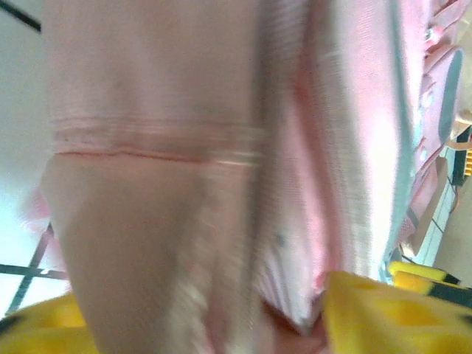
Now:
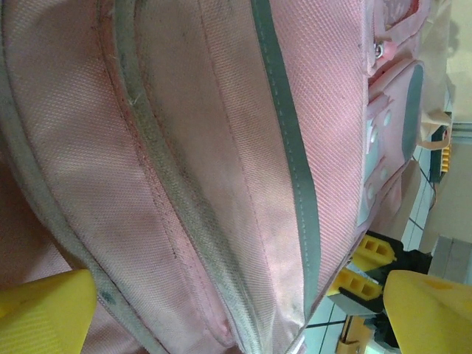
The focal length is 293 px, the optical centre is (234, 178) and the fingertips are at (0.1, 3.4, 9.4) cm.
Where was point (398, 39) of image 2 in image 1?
[443, 24]
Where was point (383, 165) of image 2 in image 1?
[423, 146]
